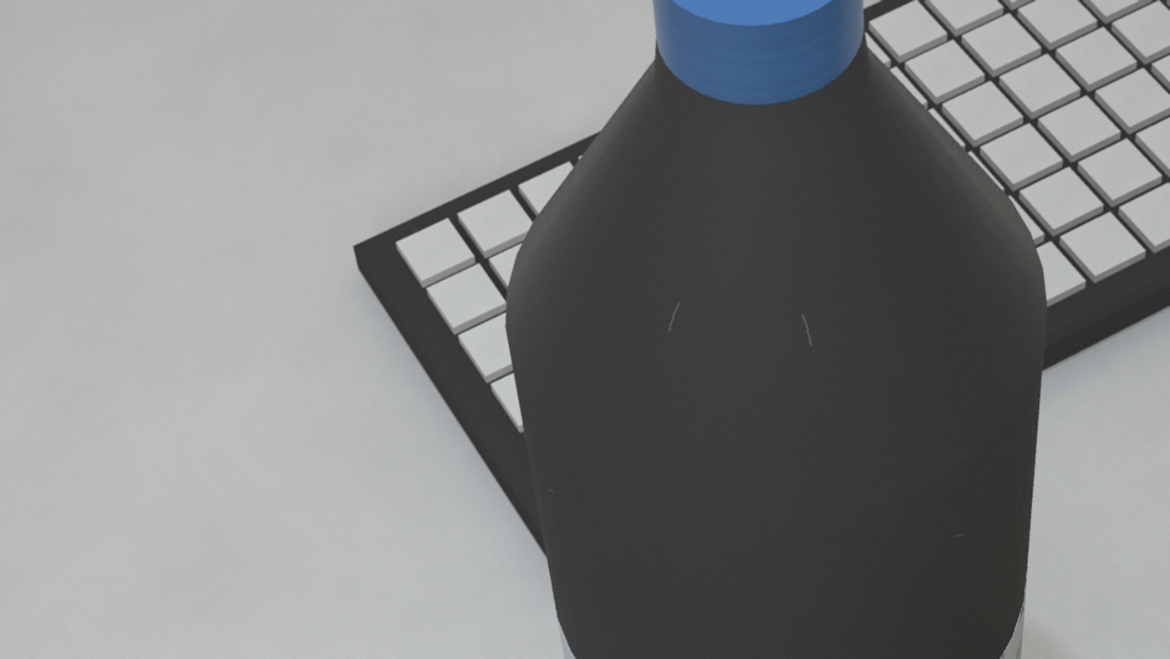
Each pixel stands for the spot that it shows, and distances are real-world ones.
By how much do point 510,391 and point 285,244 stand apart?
0.098 metres

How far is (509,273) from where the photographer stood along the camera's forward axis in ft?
2.389

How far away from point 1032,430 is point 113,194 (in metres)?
0.402

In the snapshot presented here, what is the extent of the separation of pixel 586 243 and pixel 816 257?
0.039 m

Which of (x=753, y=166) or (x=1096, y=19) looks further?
(x=1096, y=19)

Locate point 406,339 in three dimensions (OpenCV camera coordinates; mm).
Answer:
(-48, 3, 734)

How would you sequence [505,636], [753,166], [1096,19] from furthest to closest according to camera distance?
[1096,19] → [505,636] → [753,166]

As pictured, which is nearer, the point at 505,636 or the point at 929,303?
the point at 929,303

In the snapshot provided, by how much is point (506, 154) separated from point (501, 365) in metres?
0.091

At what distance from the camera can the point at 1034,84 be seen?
75.4 cm

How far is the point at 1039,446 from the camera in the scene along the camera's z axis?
699 millimetres

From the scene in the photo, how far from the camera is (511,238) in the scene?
0.735 meters

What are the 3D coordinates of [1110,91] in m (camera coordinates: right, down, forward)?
(0.146, -0.066, 0.749)

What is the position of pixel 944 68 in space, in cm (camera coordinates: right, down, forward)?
(10.1, -7.3, 76.0)

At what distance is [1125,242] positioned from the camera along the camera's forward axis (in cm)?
71.6

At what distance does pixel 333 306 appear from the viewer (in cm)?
74.8

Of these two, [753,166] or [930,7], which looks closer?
[753,166]

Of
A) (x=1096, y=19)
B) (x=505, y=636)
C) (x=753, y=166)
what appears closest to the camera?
(x=753, y=166)

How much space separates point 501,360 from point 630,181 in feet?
1.014

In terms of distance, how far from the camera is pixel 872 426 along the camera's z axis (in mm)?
408

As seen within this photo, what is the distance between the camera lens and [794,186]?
0.391 m

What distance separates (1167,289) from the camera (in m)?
0.714

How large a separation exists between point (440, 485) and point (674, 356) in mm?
308
